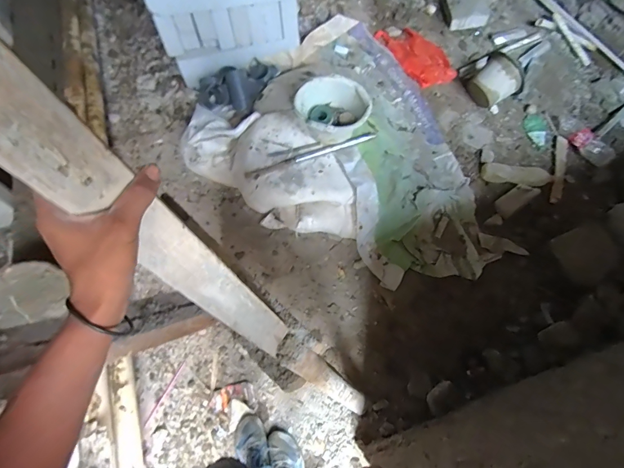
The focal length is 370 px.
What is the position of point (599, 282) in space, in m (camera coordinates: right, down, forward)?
(1.035, 0.173, 1.316)

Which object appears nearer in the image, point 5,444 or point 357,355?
point 5,444

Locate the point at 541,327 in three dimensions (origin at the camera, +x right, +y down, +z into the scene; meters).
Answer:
(0.818, 0.332, 1.303)

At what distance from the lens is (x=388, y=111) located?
1686 mm

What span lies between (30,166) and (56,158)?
16 millimetres

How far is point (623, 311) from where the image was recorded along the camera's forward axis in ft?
4.402

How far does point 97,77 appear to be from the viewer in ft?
5.839

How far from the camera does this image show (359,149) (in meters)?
1.404

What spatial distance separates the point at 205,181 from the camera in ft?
5.482

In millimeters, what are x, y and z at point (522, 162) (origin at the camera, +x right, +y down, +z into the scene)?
(964, -329, 1676)

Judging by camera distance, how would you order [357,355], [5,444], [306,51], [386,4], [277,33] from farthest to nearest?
[386,4] → [306,51] → [277,33] → [357,355] → [5,444]

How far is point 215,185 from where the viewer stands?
1.657 meters

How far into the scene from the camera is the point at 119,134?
1.761 metres

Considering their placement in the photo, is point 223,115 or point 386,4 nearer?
point 223,115

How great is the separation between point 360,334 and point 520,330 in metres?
0.565

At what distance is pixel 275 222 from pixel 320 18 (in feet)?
4.083

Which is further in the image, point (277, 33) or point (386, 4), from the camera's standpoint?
point (386, 4)

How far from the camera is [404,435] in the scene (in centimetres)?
111.7

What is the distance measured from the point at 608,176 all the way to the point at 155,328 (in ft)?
6.138

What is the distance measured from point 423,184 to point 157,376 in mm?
1264

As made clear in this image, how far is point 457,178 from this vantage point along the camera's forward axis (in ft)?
5.264

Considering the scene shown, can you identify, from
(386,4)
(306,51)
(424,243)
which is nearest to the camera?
(424,243)

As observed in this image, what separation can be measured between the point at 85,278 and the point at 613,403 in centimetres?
89.8
